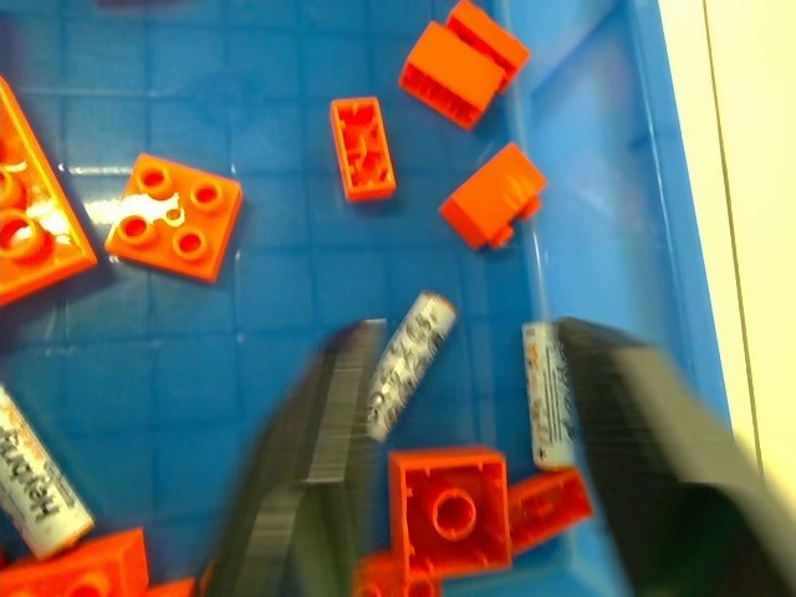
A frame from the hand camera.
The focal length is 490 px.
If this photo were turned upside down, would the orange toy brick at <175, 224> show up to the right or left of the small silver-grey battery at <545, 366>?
Right.
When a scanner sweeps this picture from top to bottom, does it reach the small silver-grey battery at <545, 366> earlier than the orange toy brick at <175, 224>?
No.
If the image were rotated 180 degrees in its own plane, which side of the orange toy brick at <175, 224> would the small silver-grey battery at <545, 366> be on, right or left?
Left.
